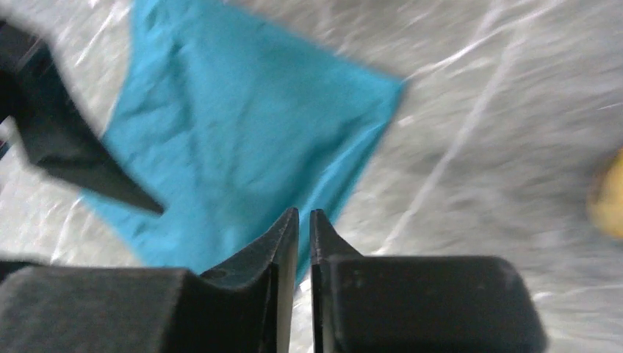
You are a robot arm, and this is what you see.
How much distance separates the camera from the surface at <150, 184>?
The camera is 0.290 meters from the surface at <150, 184>.

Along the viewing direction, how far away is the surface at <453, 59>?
0.194 meters.

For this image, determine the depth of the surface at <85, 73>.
Approximately 0.335 meters.

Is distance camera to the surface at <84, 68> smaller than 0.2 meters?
No.

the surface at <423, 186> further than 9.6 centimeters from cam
Yes.

